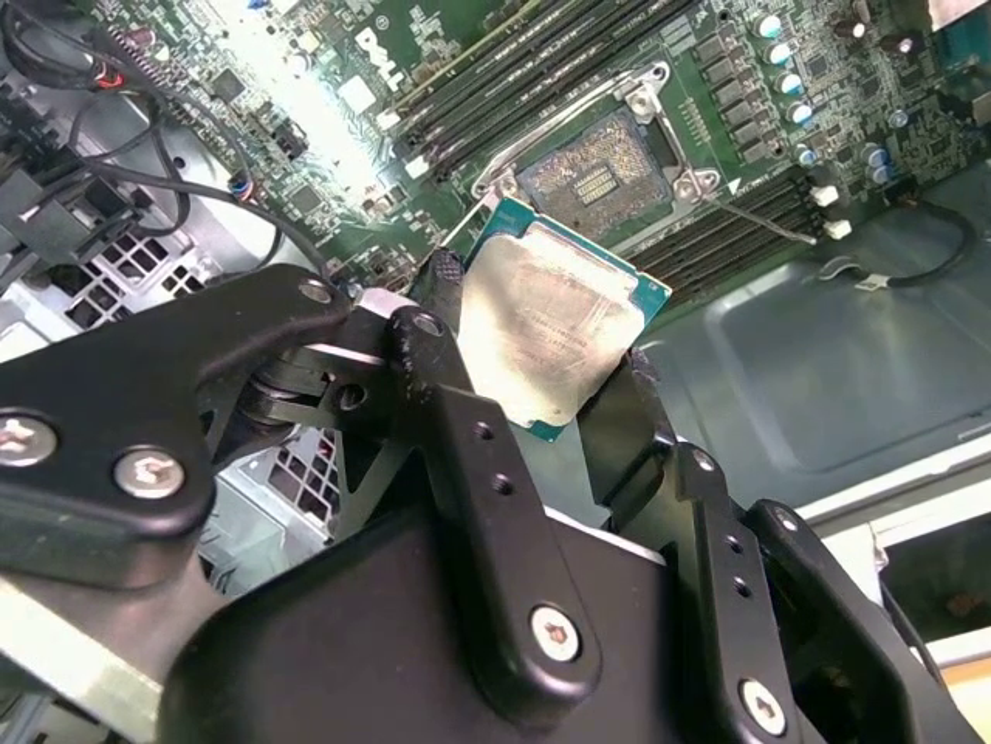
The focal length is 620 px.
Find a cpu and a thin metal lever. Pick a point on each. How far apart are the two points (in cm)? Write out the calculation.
Cpu: at (565, 309), depth ≈ 14.0 cm
Thin metal lever: at (761, 219), depth ≈ 29.9 cm
Difference in the image plane ≈ 12.9 cm
Depth difference = 29.9 − 14.0 = 15.9 cm
Total distance = √(difference in the image plane² + depth difference²) = √(12.9² + 15.9²) = 20.5 cm
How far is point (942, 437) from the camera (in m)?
0.202
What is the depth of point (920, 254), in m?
0.269
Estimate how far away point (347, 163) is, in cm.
29.1
